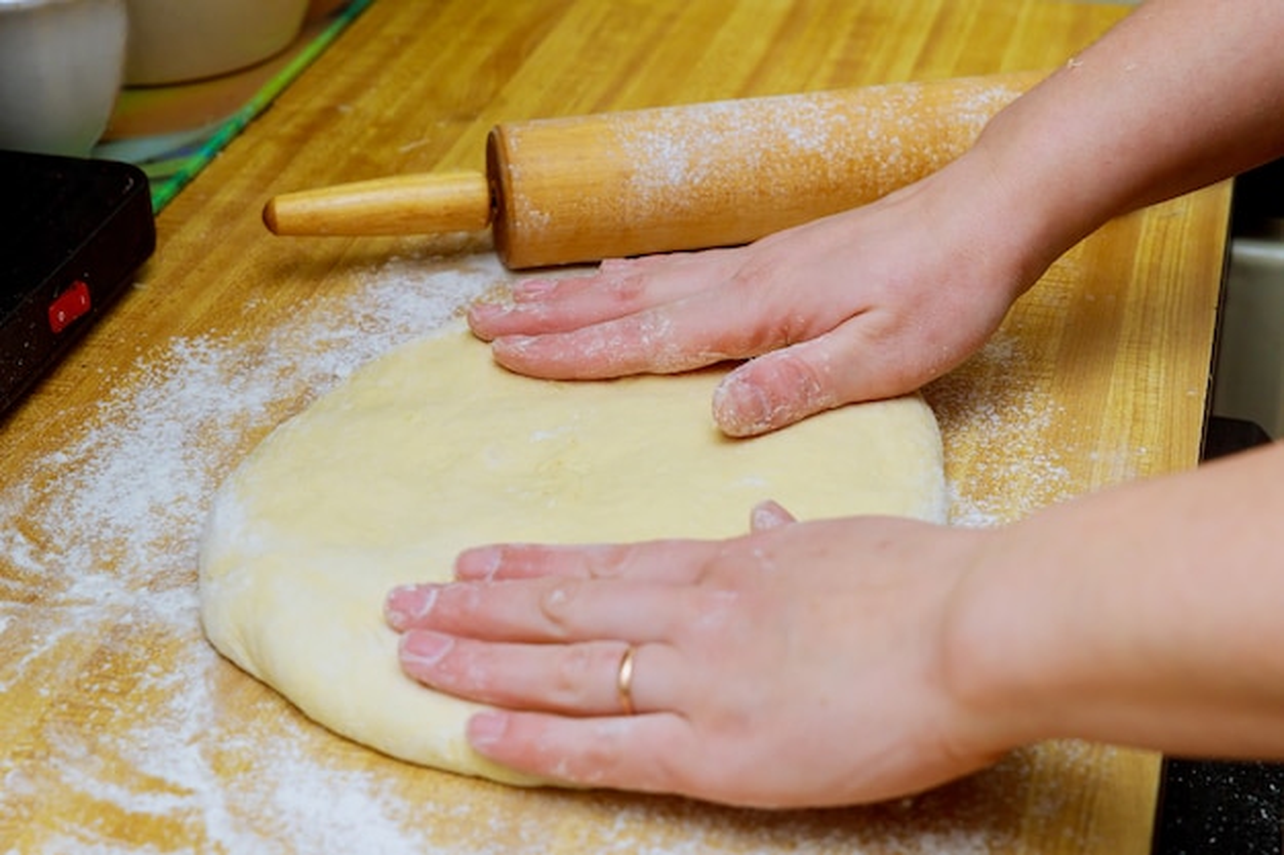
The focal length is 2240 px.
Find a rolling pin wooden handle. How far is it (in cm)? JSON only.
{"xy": [386, 206], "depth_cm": 91.4}
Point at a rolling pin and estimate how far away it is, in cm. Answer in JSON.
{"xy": [669, 171], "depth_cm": 91.4}
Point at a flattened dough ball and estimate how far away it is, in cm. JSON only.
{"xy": [497, 486], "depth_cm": 77.8}
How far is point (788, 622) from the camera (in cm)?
65.6
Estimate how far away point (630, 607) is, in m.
0.678
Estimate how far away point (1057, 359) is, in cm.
87.4
